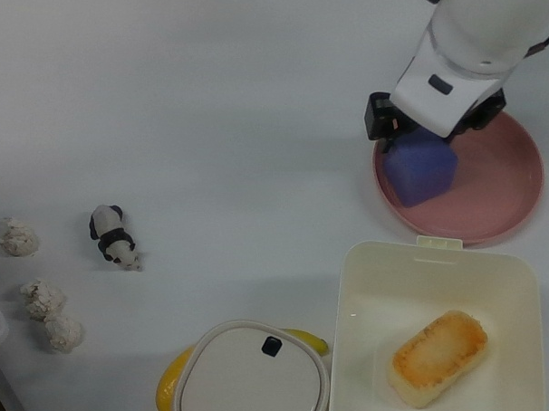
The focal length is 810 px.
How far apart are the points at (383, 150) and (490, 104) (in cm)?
12.8
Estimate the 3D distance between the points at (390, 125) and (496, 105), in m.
0.11
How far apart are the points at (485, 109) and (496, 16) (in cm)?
22.7
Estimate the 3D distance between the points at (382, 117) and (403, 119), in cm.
4.5
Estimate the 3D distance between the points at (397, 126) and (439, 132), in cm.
14.5
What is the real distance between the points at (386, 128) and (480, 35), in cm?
22.6
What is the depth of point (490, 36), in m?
0.64
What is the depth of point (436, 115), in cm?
70.2
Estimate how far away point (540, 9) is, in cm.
60.9
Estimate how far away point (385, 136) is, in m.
0.87
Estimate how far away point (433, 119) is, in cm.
70.3
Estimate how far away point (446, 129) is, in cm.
70.3
